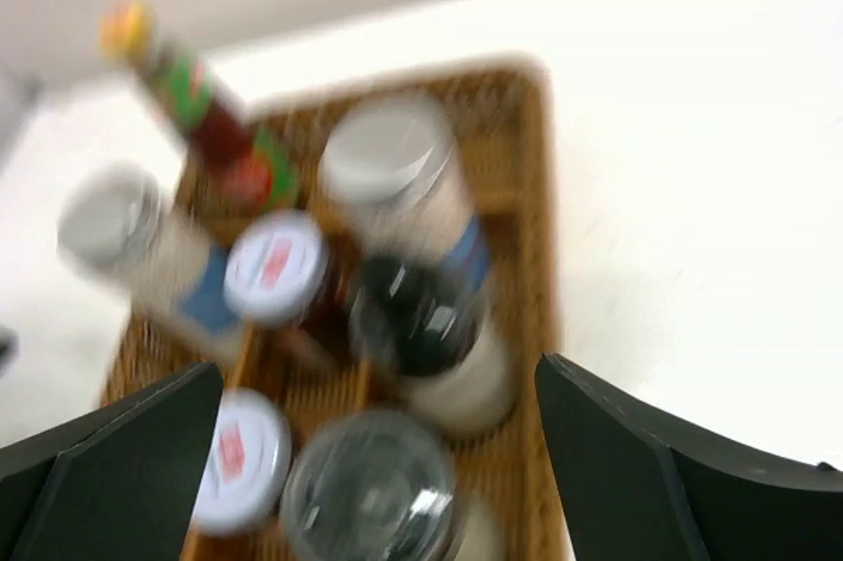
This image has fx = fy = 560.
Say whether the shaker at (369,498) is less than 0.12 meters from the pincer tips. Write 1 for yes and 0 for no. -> 1
